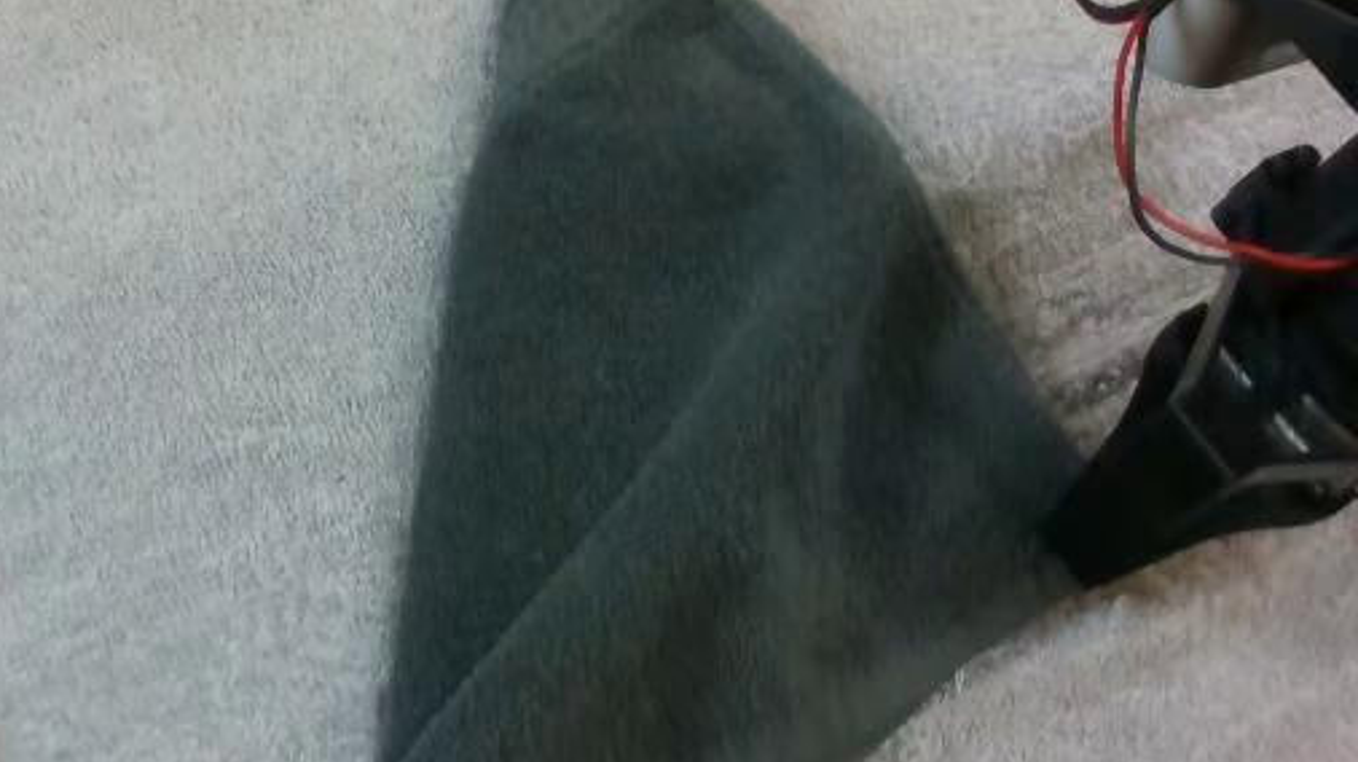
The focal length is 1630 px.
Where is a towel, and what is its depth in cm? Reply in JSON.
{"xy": [747, 465], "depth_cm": 36.3}
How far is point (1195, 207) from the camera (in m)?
0.41
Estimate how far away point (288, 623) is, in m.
0.35
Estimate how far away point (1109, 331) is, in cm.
39.8
